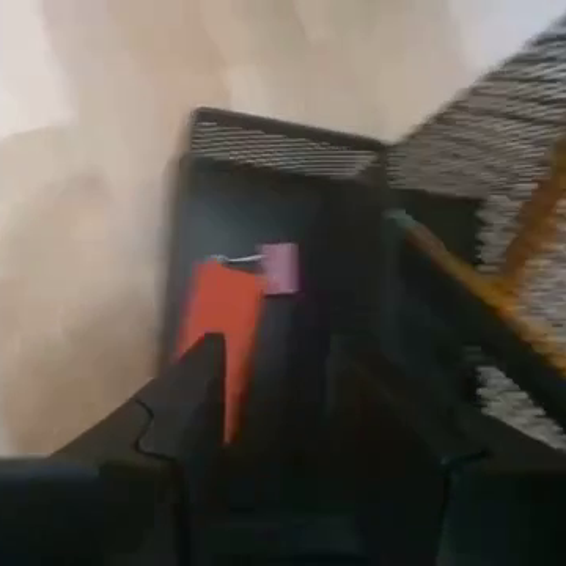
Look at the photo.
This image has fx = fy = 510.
If the end effector travels 1 cm straight along where it's pointed, does it stop short of the red eraser seen at x=217, y=321? Answer: yes
With respect to the gripper, is the red eraser seen at x=217, y=321 located on the left or on the right? Answer: left
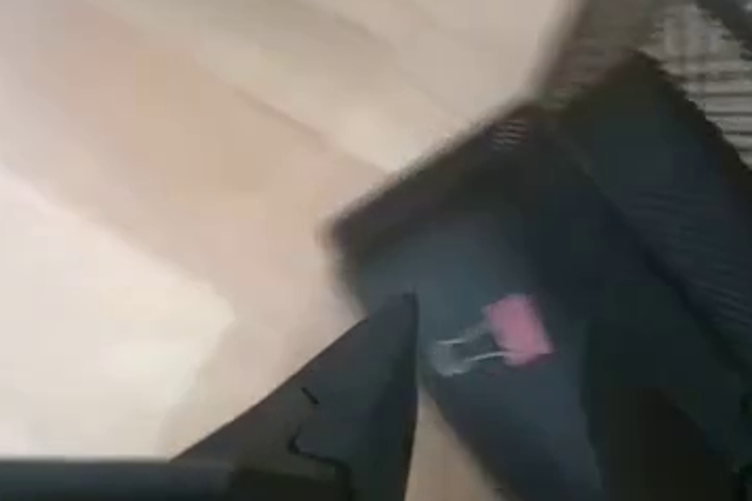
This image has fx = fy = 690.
If the end effector travels 8 cm straight along where it's pointed, does it stop short of the small pink binder clip seen at x=496, y=337? Answer: no
